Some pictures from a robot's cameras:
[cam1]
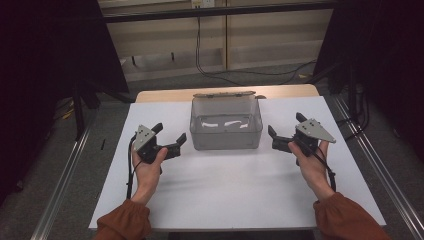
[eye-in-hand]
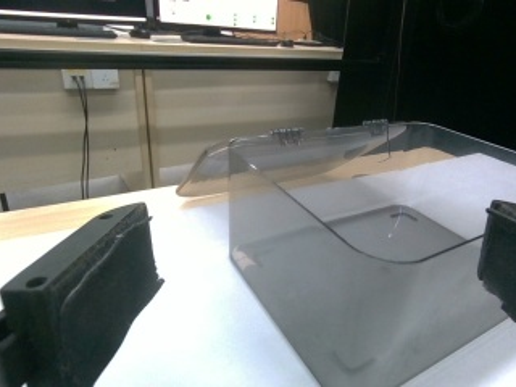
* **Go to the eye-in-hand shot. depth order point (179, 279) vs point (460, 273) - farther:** Point (179, 279)
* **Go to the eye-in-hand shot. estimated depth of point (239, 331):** 22.7 centimeters
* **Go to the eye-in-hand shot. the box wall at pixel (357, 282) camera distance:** 15.5 centimeters
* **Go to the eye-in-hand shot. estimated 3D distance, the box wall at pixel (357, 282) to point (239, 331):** 10.4 centimeters
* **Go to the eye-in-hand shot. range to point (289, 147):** 29.7 centimeters
